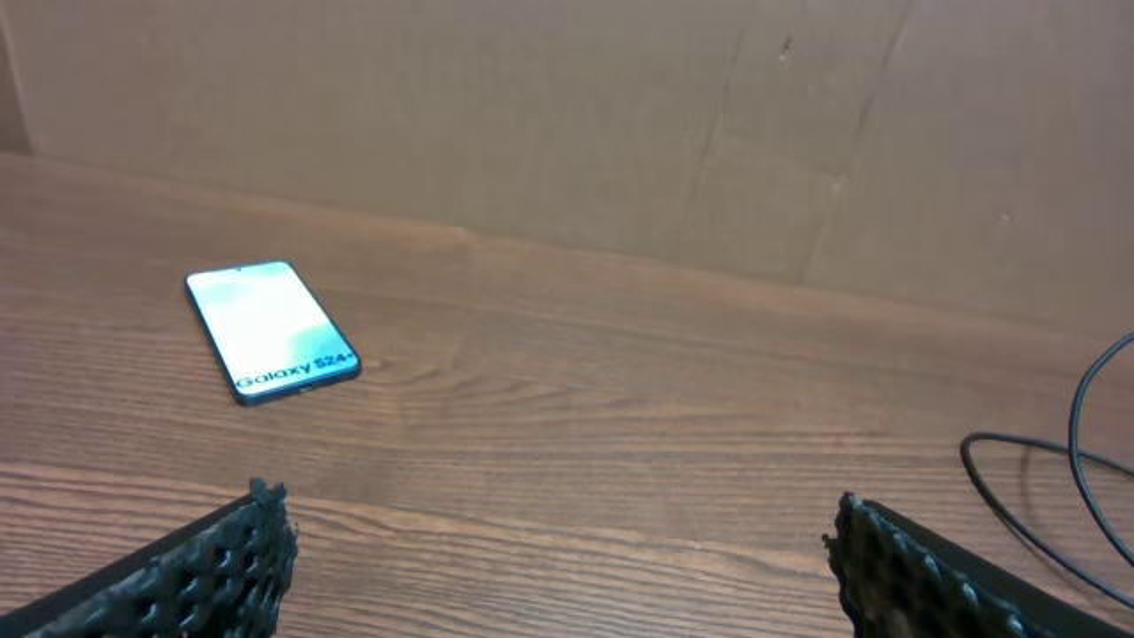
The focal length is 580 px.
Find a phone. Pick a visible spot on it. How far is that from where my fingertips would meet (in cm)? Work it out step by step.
Where the fingertips would meet: pixel (562, 524), depth: about 9.5 cm
Phone: pixel (286, 353), depth: about 36.9 cm
Forward = object depth - fingertip depth = 36.9 - 9.5 = 27.4 cm
Right of the fingertips: about -18.1 cm
Down from the fingertips: about -1.2 cm
Distance = sqrt(forward^2 + right^2 + down^2) = sqrt(27.4^2 + (-18.1)^2 + (-1.2)^2) = 32.9 cm
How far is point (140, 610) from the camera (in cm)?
6.4
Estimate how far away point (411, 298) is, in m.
0.475
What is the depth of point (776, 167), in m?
0.592
